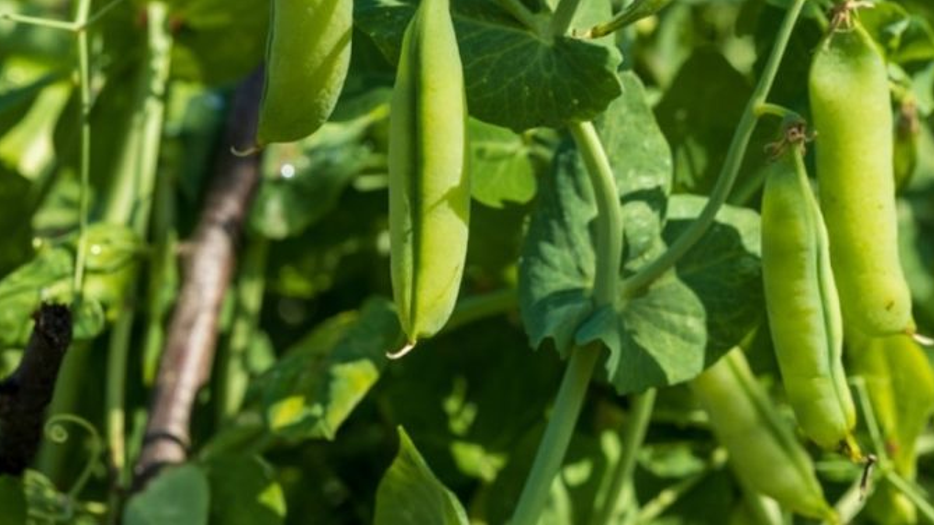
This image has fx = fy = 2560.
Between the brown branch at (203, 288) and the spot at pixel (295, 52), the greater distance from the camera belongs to the brown branch at (203, 288).
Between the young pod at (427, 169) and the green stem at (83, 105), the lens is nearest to the young pod.
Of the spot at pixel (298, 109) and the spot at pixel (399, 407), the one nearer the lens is the spot at pixel (298, 109).
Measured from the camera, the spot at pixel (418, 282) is 0.462 meters away.
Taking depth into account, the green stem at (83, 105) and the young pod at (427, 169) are 0.152 meters apart.
